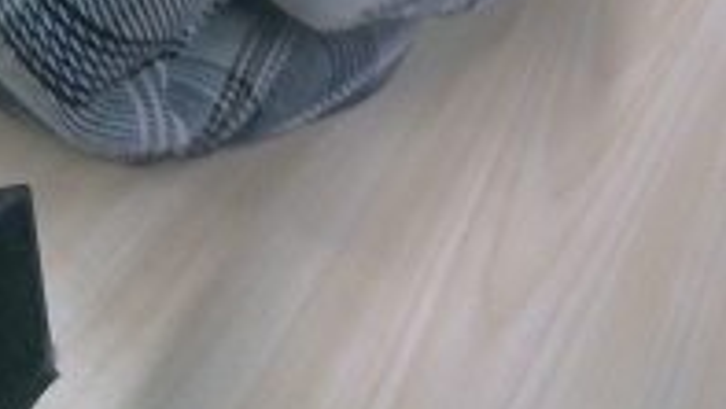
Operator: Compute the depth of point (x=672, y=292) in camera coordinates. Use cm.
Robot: 19.2 cm or so.
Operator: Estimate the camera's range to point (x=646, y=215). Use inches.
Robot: Approximately 7.9 in.
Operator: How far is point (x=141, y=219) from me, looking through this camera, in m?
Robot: 0.161 m from the camera.
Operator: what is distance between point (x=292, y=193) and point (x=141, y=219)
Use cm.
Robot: Around 3.3 cm.
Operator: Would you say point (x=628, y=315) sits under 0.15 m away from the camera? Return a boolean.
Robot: False
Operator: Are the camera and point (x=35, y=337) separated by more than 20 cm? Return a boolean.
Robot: False
